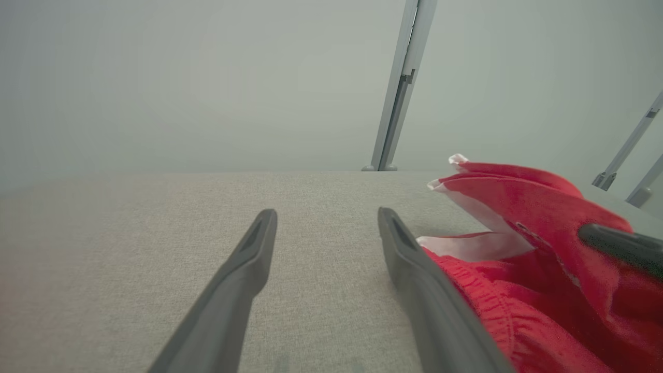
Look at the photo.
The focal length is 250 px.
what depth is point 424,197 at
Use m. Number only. 0.363
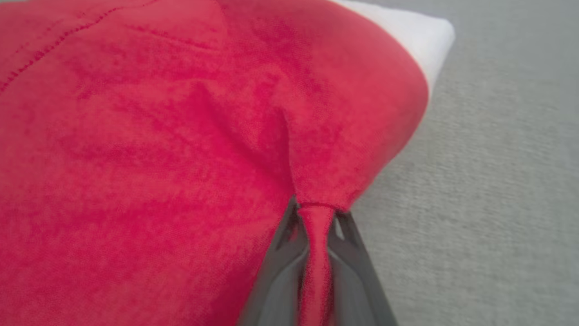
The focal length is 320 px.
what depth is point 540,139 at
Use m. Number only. 0.140
